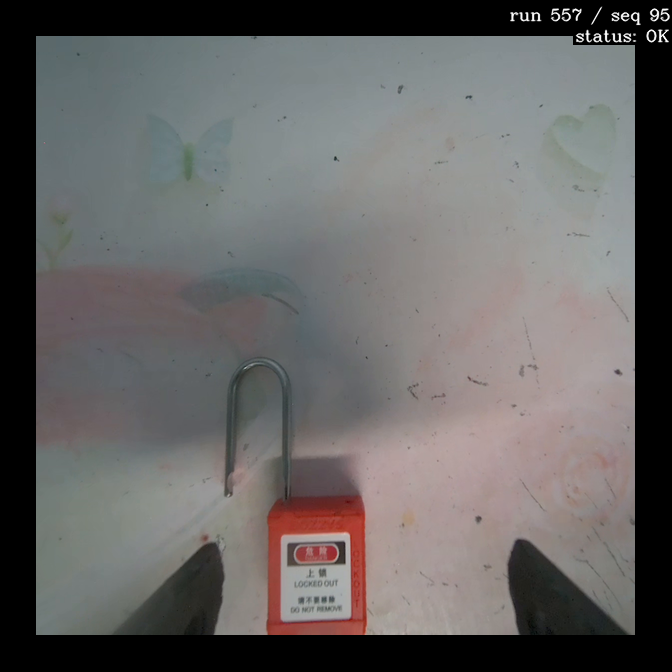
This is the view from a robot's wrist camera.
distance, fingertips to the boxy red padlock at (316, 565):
1.9 inches
